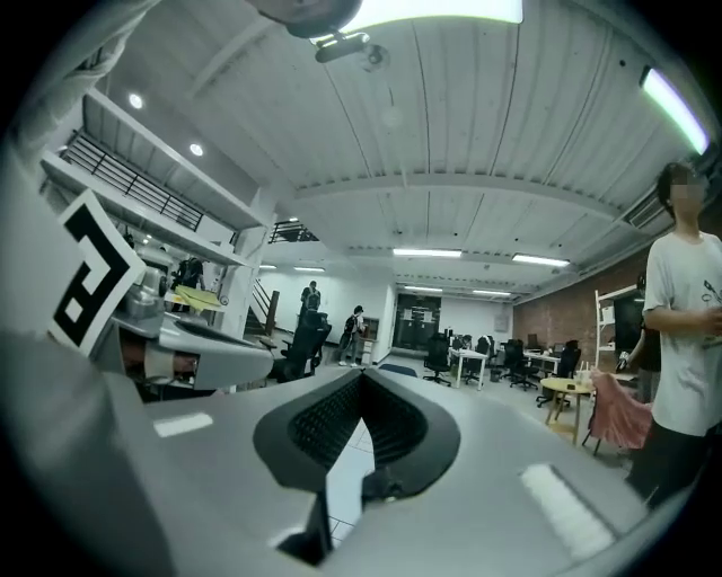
Weighing pixel column 320, row 320 against pixel column 425, row 214 for camera distance, the nearer is pixel column 320, row 320.
Out of pixel column 437, row 267 and pixel column 496, row 237, the one further from the camera is pixel column 437, row 267.
Along the camera's viewing axis, pixel column 417, row 253 is 2.82 m out.
Relative to the camera, pixel column 398, row 307 sits at a depth of 5.59 m.
Pixel column 266, row 280 appears at a camera distance of 5.74 m.
